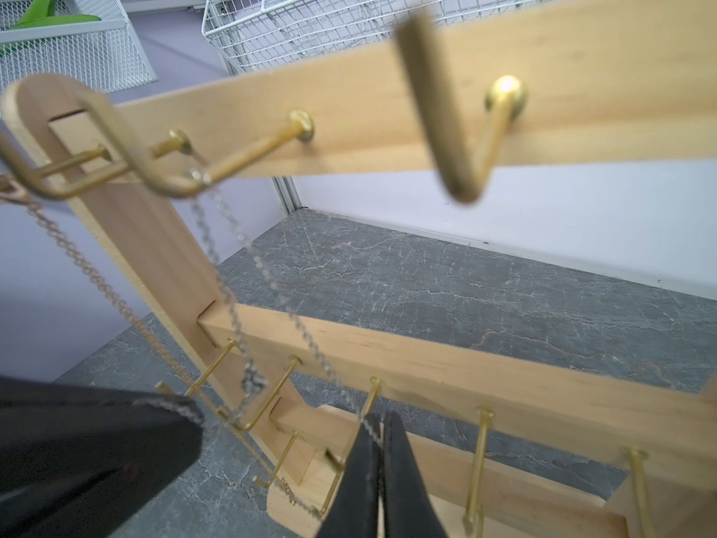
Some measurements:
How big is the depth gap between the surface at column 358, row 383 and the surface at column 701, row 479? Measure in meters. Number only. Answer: 0.049
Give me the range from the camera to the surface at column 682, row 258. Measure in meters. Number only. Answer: 0.304
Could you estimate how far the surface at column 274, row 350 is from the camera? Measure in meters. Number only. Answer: 0.143
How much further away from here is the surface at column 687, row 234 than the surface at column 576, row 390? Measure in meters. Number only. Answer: 0.198
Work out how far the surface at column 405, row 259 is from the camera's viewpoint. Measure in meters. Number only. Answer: 0.459
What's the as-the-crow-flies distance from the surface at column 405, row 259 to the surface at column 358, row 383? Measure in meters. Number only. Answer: 0.345
